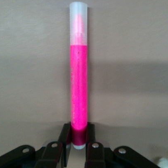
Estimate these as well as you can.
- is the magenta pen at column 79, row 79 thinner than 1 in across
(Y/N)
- Y
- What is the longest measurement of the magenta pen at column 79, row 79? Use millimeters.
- 130 mm
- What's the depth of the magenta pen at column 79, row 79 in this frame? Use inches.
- 5.4 in
